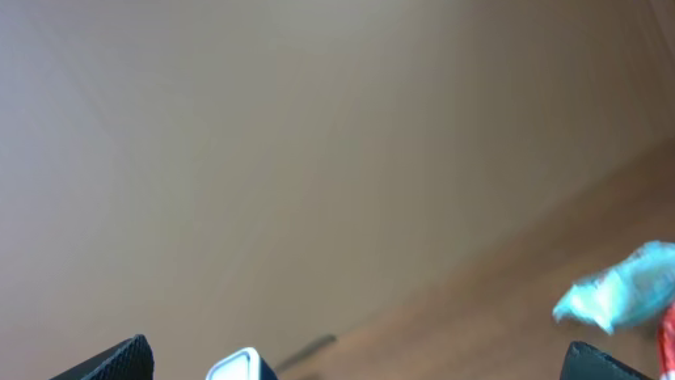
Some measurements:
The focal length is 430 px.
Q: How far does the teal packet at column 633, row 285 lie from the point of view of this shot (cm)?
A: 35.6 cm
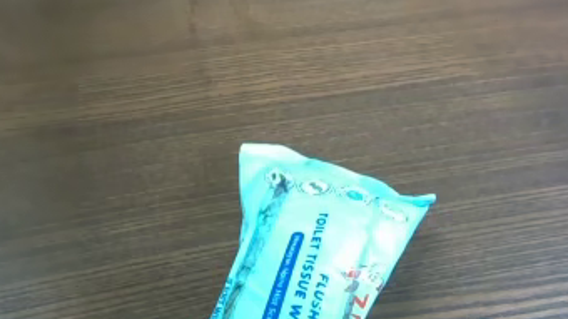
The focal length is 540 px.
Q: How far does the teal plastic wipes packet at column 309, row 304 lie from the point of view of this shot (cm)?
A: 18.3 cm
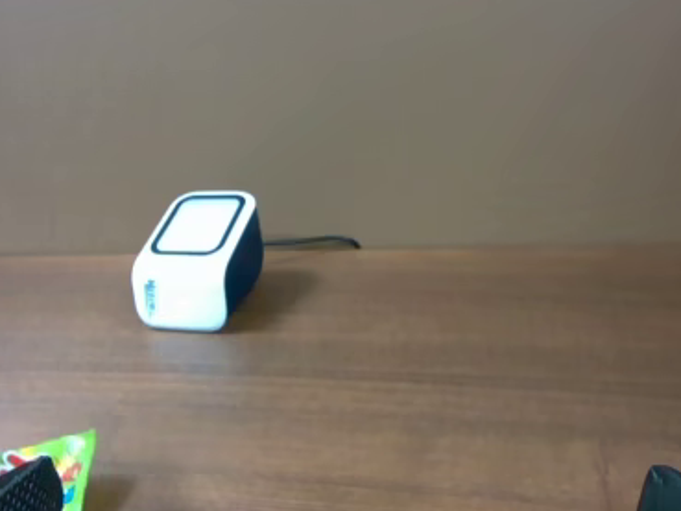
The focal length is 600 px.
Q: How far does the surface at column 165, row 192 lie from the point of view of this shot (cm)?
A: 67.2 cm
